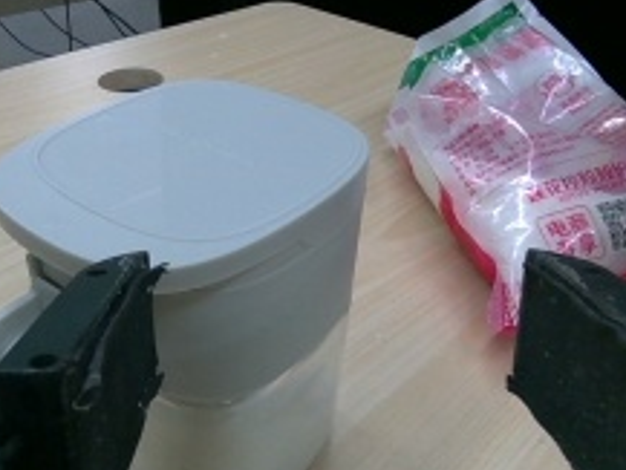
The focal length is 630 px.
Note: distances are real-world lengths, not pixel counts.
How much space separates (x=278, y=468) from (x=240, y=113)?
10.4 centimetres

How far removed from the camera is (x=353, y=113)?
0.461 metres

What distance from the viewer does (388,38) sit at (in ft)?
1.996

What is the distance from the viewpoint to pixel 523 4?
1.283 feet

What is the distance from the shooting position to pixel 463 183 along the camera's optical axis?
306 millimetres

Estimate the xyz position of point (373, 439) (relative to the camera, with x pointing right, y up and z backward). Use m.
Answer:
(0.022, -0.075, -0.227)

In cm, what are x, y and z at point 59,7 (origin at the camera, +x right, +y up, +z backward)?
(-70.1, 62.9, -170.9)

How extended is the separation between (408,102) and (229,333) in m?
0.263

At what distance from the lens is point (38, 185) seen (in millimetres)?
140

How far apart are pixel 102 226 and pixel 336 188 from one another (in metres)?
0.053

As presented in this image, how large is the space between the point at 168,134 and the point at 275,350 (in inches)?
2.48

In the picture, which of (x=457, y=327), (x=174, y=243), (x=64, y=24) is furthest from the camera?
(x=64, y=24)

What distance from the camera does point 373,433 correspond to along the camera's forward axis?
230 mm

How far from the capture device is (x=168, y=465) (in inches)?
6.87

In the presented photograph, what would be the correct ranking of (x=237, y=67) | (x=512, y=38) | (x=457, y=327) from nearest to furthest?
(x=457, y=327), (x=512, y=38), (x=237, y=67)

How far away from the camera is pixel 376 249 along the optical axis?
0.324 meters

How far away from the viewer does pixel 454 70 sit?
1.237ft

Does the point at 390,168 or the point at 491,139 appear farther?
the point at 390,168

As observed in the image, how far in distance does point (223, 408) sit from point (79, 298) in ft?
0.266

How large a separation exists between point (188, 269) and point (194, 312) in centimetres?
1.6

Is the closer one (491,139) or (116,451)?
(116,451)

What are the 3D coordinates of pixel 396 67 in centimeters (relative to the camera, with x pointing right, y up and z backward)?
(7.1, 14.4, -54.5)

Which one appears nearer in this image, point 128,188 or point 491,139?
point 128,188
